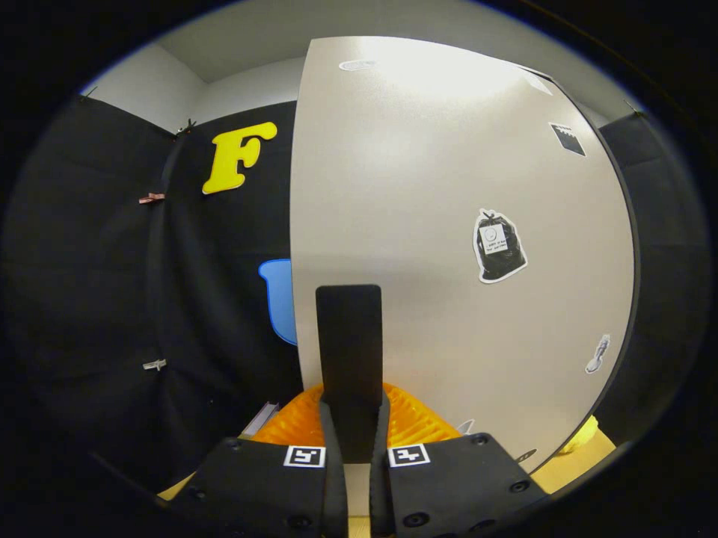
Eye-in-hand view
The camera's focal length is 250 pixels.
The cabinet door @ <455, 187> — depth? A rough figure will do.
Roughly 142 millimetres.
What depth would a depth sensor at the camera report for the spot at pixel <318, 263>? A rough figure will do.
Roughly 144 millimetres.
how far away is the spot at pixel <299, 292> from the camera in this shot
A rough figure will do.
Roughly 142 millimetres.
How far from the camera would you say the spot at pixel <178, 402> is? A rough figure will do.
Roughly 575 millimetres.
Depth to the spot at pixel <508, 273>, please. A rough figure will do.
Roughly 142 millimetres.
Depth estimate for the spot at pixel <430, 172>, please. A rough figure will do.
Roughly 142 millimetres.
